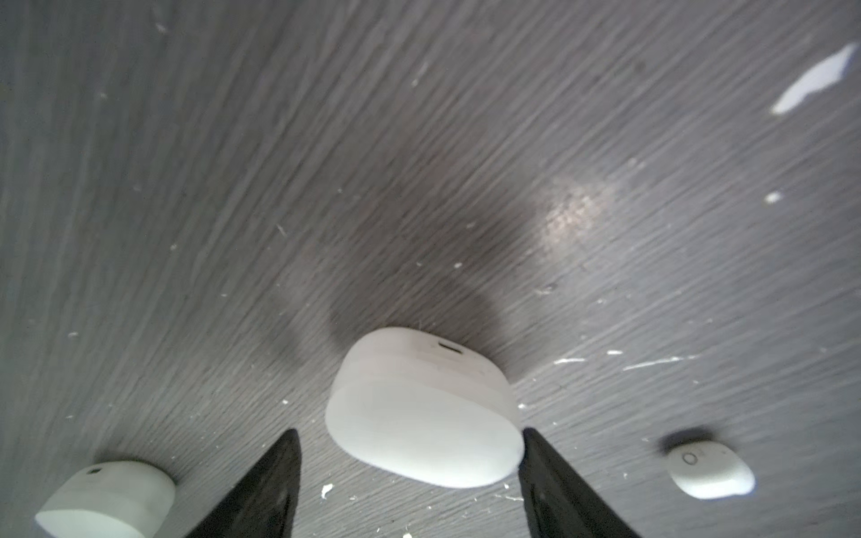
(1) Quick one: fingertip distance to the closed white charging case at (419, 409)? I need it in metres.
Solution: 0.022
